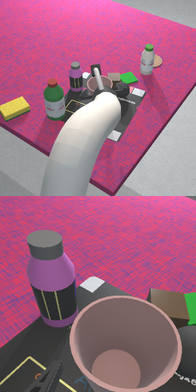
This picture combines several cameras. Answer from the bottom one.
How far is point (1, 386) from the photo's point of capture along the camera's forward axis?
0.588ft

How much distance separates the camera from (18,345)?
0.212m

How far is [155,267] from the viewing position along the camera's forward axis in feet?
1.093

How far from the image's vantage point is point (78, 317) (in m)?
0.144

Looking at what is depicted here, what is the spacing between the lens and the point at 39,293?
7.58 inches

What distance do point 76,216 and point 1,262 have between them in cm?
22.2

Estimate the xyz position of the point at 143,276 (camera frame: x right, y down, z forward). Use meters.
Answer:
(0.082, -0.030, 0.312)

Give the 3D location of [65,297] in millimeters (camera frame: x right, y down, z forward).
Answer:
(-34, 5, 199)

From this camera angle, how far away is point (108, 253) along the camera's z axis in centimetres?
35.7

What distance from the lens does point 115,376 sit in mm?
182

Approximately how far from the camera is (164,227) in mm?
454

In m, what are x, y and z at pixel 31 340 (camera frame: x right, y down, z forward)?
(-0.077, 0.056, 0.217)

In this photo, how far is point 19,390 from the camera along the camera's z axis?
177 mm
